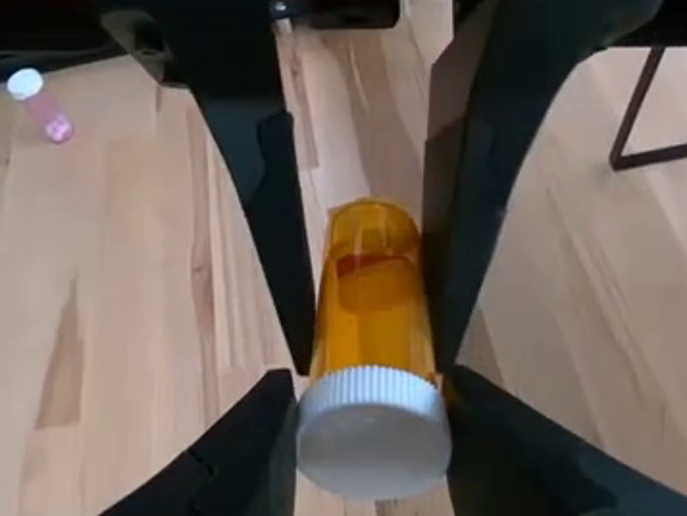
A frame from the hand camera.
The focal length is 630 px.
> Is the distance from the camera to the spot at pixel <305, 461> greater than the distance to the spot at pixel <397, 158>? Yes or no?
No
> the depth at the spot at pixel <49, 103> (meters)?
0.499 m
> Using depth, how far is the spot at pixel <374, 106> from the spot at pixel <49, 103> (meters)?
0.263 m
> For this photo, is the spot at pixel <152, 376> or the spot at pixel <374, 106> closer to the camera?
The spot at pixel <152, 376>
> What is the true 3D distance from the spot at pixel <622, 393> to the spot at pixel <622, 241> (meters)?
0.105 m
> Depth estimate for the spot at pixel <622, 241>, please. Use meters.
0.416 m
